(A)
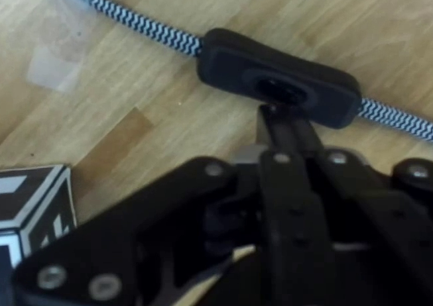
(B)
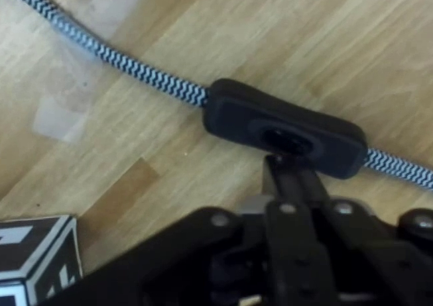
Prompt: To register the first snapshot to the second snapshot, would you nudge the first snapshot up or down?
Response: Down.

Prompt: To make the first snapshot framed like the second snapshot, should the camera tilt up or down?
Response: Up.

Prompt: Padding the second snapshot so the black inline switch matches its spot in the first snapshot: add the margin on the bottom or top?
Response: Bottom.

